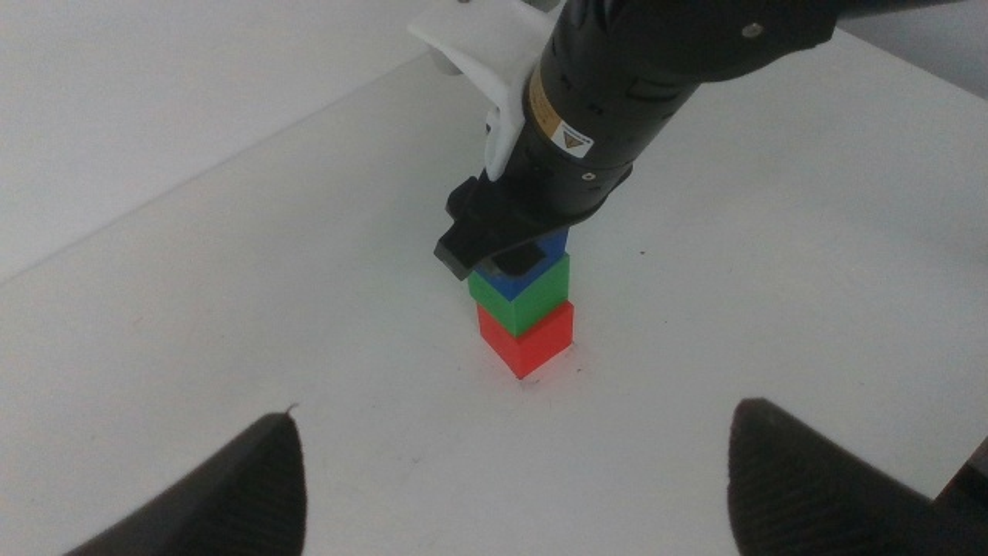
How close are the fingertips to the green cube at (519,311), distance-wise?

13.1 in

